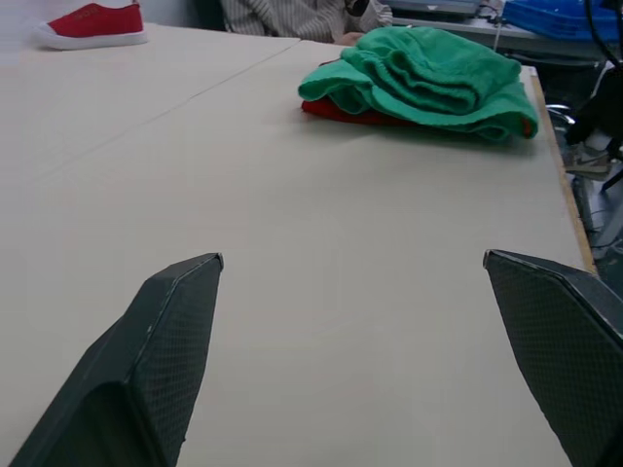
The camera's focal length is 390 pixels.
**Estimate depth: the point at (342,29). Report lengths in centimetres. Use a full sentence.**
Looking through the camera, the point at (342,29) is about 100.5 centimetres away.

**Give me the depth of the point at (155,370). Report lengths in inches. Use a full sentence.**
In this image, the depth of the point at (155,370) is roughly 2.4 inches.

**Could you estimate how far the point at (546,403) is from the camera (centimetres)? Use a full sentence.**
The distance from the camera to the point at (546,403) is 7.4 centimetres.

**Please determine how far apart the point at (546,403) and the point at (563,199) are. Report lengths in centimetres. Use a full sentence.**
The point at (546,403) and the point at (563,199) are 27.9 centimetres apart.

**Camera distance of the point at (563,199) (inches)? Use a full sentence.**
The point at (563,199) sits 11.8 inches from the camera.

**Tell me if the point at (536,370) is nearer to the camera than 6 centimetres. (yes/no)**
No.

